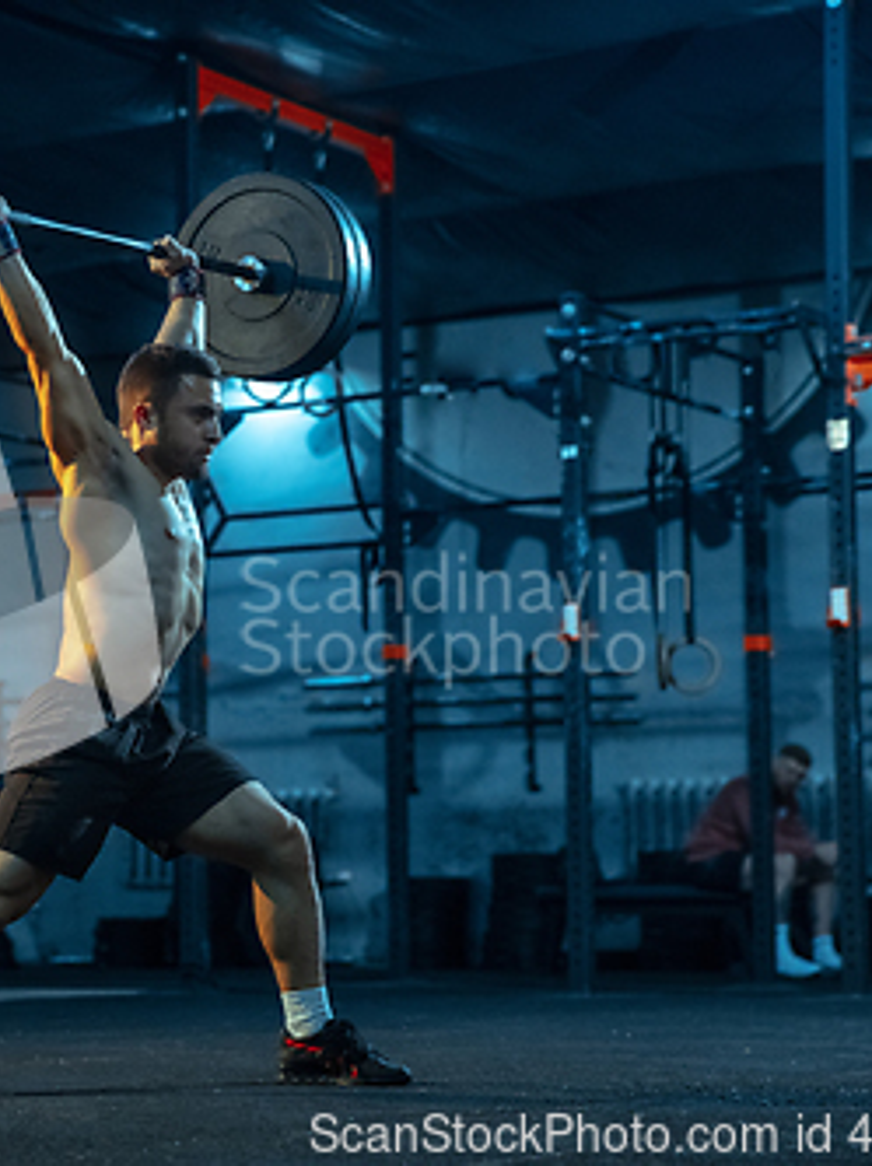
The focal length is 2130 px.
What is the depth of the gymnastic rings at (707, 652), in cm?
989.5
